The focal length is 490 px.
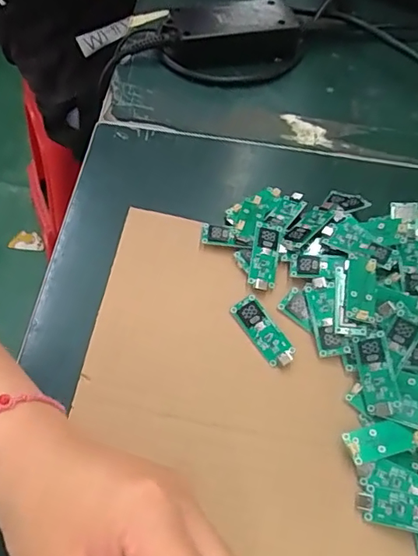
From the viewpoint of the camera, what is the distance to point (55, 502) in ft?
0.56

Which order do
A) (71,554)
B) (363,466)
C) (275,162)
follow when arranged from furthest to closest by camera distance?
(275,162) → (363,466) → (71,554)

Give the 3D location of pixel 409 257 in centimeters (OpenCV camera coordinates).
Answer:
(13.4, -1.2, 34.4)

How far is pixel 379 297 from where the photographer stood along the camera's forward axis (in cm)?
32.3

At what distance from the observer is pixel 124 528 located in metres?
0.16

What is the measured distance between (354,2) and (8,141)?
1.05 m

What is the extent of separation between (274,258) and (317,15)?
0.968 feet

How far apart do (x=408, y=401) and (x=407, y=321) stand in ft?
0.16

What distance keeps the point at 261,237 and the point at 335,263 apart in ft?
0.17

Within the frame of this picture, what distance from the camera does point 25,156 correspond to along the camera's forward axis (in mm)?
1247

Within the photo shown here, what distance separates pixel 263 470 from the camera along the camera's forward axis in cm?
27.6

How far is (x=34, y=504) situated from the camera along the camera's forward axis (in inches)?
6.80

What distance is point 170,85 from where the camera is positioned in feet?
1.48

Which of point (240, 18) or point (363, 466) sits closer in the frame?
point (363, 466)

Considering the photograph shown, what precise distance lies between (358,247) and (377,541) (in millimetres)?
184

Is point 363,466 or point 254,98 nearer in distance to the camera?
point 363,466

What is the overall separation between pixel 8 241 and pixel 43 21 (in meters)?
0.61

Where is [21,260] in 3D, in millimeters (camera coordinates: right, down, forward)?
(-461, -37, 1159)

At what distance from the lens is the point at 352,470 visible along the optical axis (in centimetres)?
27.8

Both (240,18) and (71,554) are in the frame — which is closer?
(71,554)

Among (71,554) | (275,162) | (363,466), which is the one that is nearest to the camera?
(71,554)

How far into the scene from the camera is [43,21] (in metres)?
0.69

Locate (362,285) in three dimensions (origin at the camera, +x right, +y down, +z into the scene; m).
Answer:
(0.098, 0.007, 0.324)
